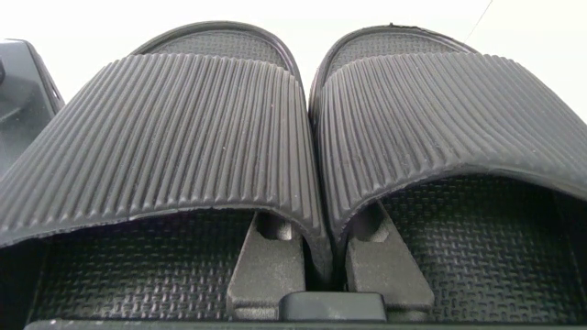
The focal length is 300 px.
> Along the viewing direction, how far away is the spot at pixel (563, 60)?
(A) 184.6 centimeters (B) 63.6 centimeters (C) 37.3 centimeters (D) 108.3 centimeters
(C)
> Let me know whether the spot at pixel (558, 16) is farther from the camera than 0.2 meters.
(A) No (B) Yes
(B)
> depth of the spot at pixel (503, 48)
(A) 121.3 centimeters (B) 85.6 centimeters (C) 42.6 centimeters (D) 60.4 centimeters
(C)
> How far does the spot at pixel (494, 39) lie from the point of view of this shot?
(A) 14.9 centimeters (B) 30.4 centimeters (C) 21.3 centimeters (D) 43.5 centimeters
(D)
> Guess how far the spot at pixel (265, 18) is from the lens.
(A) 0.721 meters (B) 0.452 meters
(B)
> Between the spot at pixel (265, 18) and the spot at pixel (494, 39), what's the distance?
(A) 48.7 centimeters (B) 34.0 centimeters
(B)
